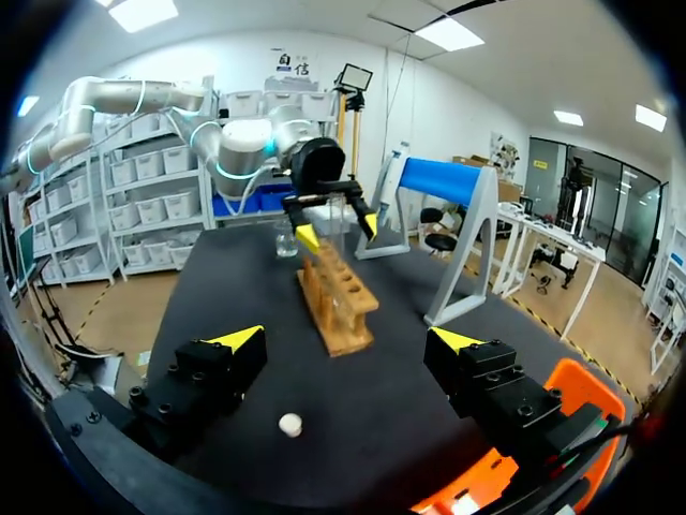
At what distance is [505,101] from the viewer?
2.884 m

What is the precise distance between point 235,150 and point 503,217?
1.895 metres

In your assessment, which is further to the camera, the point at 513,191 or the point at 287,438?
the point at 513,191

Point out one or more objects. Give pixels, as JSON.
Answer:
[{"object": "small glass beaker", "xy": [286, 239]}, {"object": "rack", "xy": [338, 302]}]

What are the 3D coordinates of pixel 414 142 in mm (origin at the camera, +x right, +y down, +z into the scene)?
(914, -1489, 2770)

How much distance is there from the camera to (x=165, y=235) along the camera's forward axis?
1780 mm

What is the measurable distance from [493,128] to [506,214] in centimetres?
310.5

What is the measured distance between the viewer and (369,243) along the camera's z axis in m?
0.692

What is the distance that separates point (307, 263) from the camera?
1.372ft

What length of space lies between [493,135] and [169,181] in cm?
517.2

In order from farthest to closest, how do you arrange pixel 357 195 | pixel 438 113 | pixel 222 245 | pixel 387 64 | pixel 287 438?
1. pixel 438 113
2. pixel 387 64
3. pixel 222 245
4. pixel 357 195
5. pixel 287 438

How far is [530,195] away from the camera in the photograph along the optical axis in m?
4.234

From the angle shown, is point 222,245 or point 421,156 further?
point 421,156

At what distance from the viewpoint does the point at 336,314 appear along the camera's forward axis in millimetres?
366

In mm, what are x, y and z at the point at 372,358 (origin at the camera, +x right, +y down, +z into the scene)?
(35, 155, 298)

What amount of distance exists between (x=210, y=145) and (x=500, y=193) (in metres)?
3.429

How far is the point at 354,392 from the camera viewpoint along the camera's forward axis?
0.804 ft

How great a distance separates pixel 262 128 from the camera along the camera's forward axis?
1.250 feet
